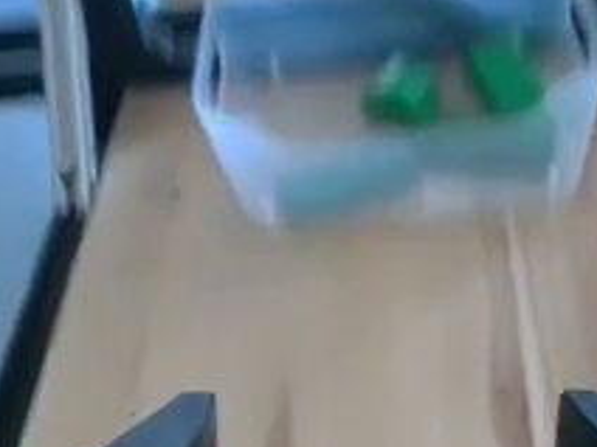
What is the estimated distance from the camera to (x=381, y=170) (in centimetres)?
45.0

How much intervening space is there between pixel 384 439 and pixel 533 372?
7.2 centimetres

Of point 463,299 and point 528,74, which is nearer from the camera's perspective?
point 463,299

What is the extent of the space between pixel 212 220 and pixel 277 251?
0.150 ft

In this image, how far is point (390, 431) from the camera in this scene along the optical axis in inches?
15.11

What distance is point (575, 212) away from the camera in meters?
0.46

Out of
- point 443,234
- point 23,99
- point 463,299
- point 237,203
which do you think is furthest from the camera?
point 23,99

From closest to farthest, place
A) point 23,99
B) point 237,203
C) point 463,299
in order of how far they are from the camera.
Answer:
point 463,299 < point 237,203 < point 23,99

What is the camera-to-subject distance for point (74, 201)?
0.52 m

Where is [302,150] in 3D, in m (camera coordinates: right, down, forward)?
(0.002, -0.035, 0.443)

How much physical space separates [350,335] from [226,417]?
69 millimetres

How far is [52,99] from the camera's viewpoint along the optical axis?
20.91 inches

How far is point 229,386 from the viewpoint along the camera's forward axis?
414 millimetres

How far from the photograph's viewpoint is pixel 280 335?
43.1 cm

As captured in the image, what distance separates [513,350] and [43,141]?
1.034 feet

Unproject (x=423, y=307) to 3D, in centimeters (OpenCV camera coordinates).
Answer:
(5.9, 4.0, 42.9)

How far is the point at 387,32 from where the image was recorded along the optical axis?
1.792 feet

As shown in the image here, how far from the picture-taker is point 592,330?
1.327ft

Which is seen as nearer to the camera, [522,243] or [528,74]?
[522,243]

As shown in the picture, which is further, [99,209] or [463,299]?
[99,209]

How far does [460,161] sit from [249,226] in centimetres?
11.7

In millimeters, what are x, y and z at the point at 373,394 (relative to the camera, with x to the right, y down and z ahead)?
(33, 76, 399)

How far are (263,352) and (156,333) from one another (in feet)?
0.19
